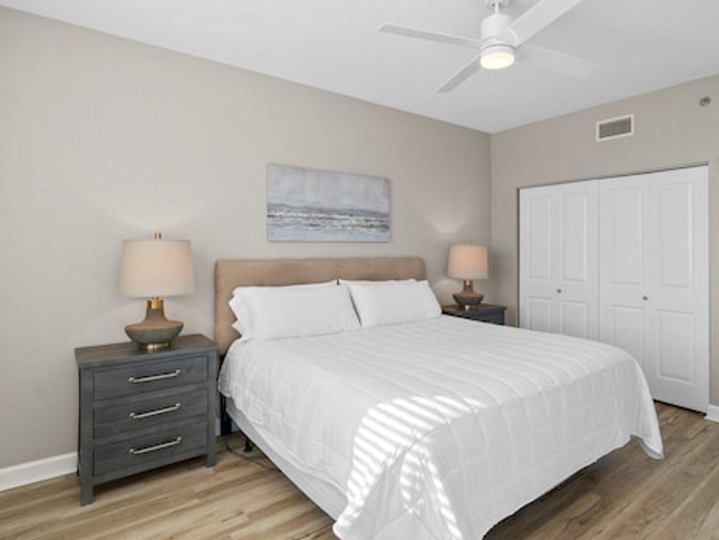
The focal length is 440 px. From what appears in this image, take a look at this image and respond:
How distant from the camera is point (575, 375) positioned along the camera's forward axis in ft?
7.06

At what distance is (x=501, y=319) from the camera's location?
14.2 ft

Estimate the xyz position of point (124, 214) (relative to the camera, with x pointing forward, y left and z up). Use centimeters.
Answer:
(295, 148, 36)

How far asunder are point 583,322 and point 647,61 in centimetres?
234

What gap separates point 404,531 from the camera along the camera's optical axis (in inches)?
61.8

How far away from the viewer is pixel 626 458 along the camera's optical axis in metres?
2.67

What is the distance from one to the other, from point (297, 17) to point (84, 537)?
9.35 ft

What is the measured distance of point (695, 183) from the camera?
327 cm

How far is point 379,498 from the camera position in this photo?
5.24 ft

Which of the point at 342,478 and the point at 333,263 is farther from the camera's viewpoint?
the point at 333,263

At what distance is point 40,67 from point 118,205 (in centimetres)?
86

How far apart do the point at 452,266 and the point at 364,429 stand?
280 cm

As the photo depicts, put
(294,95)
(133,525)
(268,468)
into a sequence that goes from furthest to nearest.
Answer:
(294,95), (268,468), (133,525)

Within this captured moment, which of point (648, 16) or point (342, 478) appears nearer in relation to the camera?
point (342, 478)

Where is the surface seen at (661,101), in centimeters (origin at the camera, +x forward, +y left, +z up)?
(341, -252, 140)

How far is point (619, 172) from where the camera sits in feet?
12.2

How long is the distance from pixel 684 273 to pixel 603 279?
0.68 meters

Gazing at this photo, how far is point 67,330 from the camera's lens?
282 centimetres

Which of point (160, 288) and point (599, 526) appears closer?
point (599, 526)

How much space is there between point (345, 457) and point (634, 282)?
3213mm

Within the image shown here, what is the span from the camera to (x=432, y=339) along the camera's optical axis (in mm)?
2903

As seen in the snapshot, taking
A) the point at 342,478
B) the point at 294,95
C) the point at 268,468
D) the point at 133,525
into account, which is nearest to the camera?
the point at 342,478

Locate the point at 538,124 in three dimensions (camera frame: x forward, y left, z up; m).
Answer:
(4.38, -1.87, 1.51)
